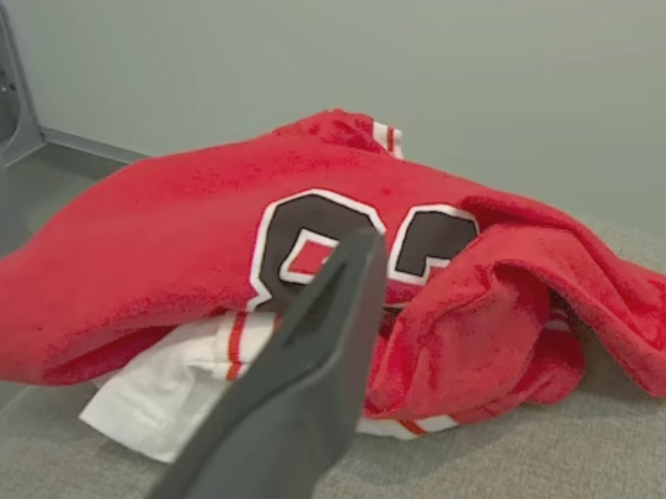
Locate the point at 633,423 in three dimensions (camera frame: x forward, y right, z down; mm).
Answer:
(258, 113, 67)

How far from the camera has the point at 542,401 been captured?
26.0 cm

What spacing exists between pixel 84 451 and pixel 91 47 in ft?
2.211

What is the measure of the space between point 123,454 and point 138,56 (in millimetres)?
642

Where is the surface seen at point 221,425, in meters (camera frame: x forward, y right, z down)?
(0.078, -0.011, 0.018)

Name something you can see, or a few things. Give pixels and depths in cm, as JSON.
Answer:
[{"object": "garment", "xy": [186, 267], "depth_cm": 25.3}]

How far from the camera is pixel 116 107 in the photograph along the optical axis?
899 millimetres

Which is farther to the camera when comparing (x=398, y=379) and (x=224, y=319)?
(x=224, y=319)

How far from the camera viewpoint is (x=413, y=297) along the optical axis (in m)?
0.232

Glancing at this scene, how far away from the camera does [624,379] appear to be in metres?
0.274

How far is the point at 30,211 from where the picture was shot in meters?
0.933

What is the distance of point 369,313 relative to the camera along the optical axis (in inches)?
3.83

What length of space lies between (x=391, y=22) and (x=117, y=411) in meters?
0.495

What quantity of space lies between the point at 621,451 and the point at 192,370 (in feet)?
0.504

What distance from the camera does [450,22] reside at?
63.4 centimetres

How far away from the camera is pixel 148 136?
905 millimetres

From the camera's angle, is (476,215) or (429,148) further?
(429,148)

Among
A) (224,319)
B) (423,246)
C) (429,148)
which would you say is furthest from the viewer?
(429,148)
